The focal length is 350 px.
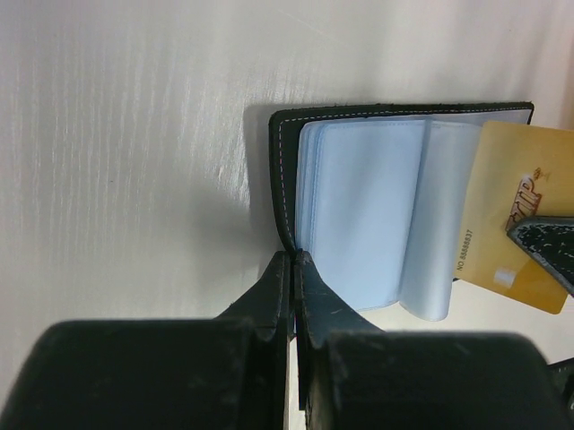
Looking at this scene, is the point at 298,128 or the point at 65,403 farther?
the point at 298,128

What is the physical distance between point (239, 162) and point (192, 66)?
0.118ft

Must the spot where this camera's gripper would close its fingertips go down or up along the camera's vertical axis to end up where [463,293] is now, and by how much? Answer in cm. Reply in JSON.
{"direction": "down", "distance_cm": 3.2}

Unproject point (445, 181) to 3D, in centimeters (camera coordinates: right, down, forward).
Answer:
(7.0, -1.6, 16.0)

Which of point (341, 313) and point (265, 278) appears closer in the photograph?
point (341, 313)

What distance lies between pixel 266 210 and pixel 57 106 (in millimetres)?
77

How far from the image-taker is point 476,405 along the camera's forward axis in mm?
29

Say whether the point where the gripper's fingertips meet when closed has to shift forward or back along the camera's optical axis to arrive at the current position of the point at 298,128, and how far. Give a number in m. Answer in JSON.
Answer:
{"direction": "back", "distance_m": 0.019}

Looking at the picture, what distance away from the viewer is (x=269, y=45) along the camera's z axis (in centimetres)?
12.0

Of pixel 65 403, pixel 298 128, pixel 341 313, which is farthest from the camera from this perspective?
pixel 298 128

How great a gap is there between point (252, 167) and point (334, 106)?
1.62 inches

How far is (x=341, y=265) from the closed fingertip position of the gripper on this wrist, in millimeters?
24

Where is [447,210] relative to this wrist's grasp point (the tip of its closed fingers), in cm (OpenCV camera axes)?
(7.3, -2.1, 1.6)

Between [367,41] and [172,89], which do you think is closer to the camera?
[172,89]

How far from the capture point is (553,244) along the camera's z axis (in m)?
0.150

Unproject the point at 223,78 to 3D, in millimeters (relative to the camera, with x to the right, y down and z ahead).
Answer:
(-23, -46, 117)

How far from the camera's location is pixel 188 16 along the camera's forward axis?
10.7 centimetres

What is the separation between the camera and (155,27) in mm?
104

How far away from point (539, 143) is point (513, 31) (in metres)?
0.061

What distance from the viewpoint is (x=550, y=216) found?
15.2 centimetres

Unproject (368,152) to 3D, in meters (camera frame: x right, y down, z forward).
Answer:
(0.031, -0.026, 0.144)

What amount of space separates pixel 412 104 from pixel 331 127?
47 mm

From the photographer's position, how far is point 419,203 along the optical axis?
0.543ft

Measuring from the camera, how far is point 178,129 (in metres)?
0.117

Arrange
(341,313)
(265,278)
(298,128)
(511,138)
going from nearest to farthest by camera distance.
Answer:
(341,313) → (265,278) → (298,128) → (511,138)

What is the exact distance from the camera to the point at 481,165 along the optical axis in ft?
0.537
